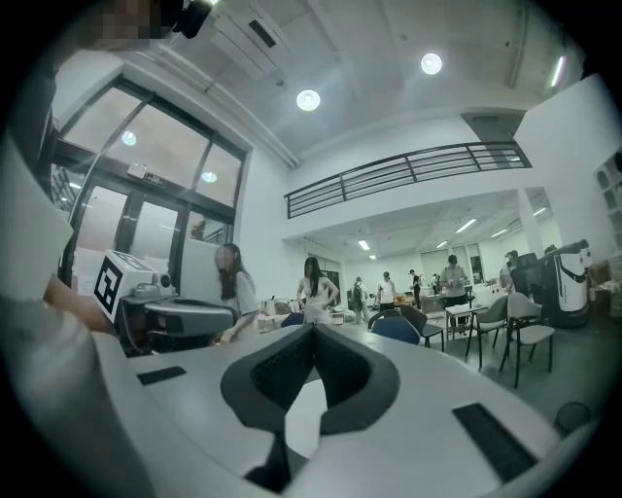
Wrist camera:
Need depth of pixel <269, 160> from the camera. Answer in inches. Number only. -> 154.4
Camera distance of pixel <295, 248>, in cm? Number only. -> 436.5
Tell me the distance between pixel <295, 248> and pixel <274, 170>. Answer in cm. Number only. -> 246.0
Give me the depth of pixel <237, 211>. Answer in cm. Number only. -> 303.3
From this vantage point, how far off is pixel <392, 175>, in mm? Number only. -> 3015
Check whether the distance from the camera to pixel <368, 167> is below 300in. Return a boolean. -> True
